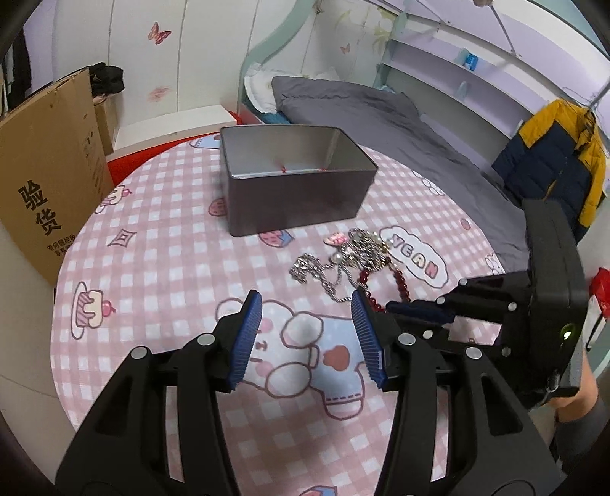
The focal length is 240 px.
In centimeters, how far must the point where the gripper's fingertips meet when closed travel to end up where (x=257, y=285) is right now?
6.7

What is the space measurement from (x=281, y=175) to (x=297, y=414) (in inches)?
6.82

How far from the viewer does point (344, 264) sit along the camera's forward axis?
0.216m

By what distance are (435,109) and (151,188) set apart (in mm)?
1816

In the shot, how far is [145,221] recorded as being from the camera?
7.74 inches

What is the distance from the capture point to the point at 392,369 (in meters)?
0.065

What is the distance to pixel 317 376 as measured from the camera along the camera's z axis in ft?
0.478

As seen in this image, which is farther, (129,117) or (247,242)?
(129,117)

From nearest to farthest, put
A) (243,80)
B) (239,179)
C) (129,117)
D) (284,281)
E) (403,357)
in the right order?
(403,357) → (239,179) → (284,281) → (129,117) → (243,80)

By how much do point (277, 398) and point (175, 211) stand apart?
0.195m

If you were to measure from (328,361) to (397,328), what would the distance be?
92mm

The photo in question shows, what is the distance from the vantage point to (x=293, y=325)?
16.9 centimetres

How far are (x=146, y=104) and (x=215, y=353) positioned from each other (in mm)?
1396

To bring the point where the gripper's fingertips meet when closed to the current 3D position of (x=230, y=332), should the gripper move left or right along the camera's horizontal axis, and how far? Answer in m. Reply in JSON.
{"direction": "left", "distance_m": 0.029}

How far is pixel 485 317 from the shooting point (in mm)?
133

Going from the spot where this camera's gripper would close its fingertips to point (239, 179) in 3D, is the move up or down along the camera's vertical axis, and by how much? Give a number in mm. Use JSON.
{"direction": "up", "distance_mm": 75}

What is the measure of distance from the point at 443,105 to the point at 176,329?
6.081 ft

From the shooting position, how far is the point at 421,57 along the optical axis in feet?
3.989

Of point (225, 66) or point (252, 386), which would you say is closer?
point (252, 386)

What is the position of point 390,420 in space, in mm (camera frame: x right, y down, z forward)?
(62, 138, 127)

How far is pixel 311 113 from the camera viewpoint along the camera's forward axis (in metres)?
0.962

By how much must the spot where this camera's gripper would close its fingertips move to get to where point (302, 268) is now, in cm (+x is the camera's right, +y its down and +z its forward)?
(-0.3, -0.6, 7.4)

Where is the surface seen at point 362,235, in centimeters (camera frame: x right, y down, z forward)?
(5.8, 0.0, 23.9)

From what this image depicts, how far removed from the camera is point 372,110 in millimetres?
1166

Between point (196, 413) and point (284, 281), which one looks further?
point (284, 281)

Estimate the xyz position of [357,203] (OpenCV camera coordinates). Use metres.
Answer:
(0.053, -0.033, 0.243)

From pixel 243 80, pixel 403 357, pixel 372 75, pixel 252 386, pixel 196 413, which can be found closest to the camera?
pixel 196 413
